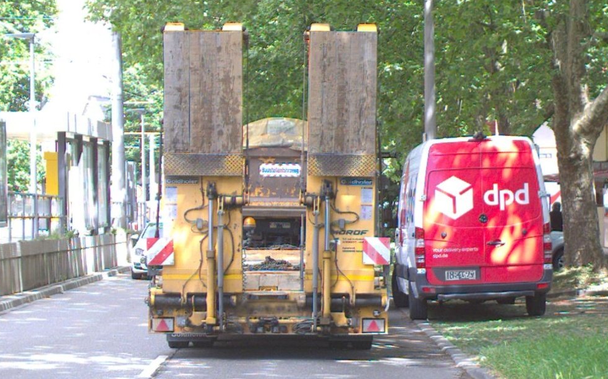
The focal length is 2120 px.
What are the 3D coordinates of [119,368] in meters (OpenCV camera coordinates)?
(-1.86, 1.79, 21.29)

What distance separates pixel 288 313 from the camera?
22.1 metres

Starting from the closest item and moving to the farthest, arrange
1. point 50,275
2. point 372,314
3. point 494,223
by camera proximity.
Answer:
point 372,314, point 494,223, point 50,275

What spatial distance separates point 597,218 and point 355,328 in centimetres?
1758

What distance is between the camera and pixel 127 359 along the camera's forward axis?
22165 millimetres

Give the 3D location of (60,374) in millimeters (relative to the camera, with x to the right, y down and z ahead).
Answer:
(-2323, 1752, 20131)

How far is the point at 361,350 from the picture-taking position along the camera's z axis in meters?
23.8

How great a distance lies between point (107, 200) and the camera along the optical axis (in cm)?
5144

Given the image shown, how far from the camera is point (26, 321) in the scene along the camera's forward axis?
29.5m

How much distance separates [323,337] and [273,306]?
1.99ft

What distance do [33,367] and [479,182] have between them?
10290 mm

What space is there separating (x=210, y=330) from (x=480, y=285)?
27.2ft

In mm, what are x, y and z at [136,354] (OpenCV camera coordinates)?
(-1827, 1789, 23030)

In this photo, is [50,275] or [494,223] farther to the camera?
[50,275]

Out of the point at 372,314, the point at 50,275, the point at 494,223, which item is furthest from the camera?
the point at 50,275

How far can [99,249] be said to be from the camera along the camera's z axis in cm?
4819

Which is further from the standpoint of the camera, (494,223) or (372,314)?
(494,223)

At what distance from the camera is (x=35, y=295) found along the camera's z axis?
35307 millimetres

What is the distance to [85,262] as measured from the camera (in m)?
45.1

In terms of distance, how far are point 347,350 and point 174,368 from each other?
3.22 meters

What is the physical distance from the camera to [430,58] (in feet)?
148

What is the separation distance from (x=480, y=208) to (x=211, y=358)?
812cm
